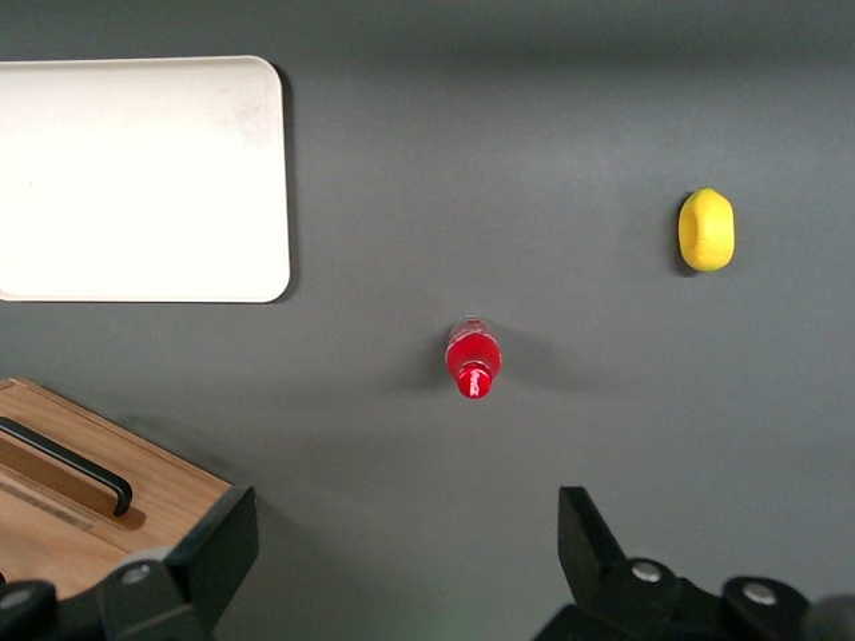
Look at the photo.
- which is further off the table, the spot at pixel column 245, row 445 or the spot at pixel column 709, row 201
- The spot at pixel column 709, row 201.
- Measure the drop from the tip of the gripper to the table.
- Approximately 44.2 centimetres.
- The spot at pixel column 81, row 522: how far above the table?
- Approximately 16.2 centimetres.
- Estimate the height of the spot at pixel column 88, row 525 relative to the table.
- Approximately 16.1 centimetres.
